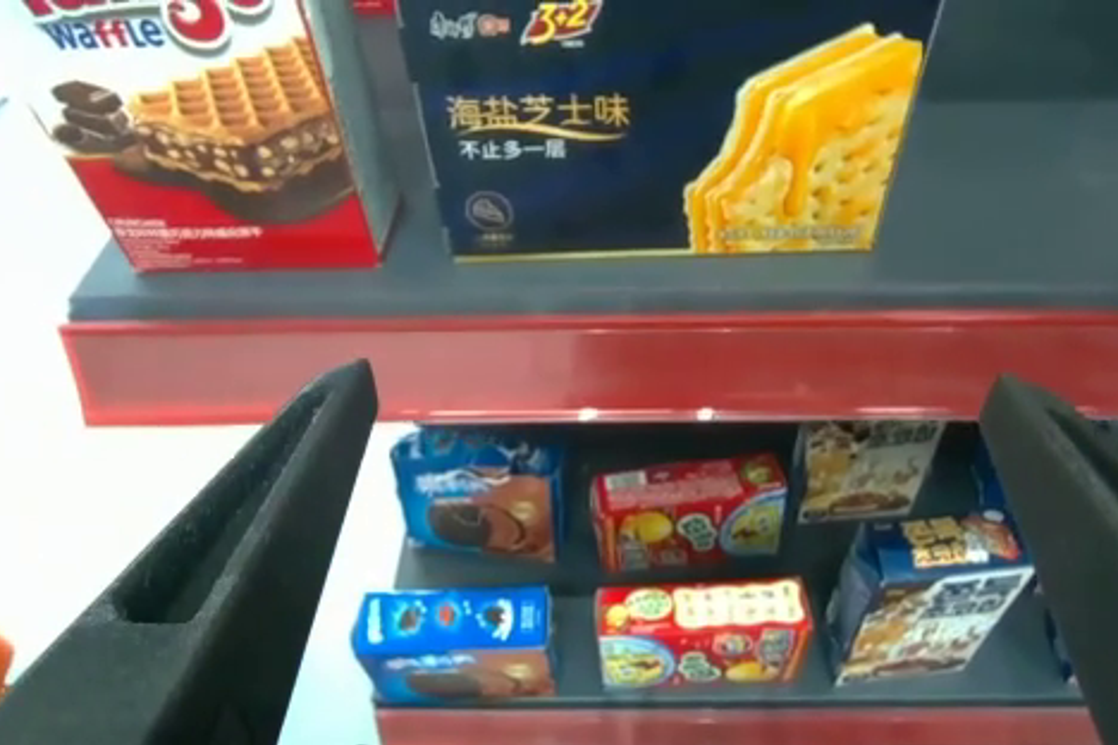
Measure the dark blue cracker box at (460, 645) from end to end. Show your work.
Physical size ~ 12.5 cm
Edges: (354, 649), (550, 643)
Apparent size = sqrt((550 - 354)**2 + (649 - 643)**2) = 196 px
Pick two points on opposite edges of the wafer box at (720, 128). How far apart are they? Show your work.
Physical size ~ 14.5 cm
Edges: (426, 128), (901, 128)
Apparent size = 901 - 426 = 475 px
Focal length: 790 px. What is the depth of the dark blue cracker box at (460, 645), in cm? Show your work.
Distance from the camera = focal length * physical size / apparent size = 790 * 12.5 / 196 = 50.4 cm
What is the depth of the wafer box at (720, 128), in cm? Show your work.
Distance from the camera = focal length * physical size / apparent size = 790 * 14.5 / 475 = 24.1 cm
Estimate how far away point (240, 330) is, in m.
0.27
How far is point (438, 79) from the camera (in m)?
0.23
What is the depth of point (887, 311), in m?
0.26
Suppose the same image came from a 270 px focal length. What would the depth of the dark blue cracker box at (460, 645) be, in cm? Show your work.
Distance from the camera = focal length * physical size / apparent size = 270 * 12.5 / 196 = 17.2 cm
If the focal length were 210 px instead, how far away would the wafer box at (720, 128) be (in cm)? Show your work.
Distance from the camera = focal length * physical size / apparent size = 210 * 14.5 / 475 = 6.4 cm
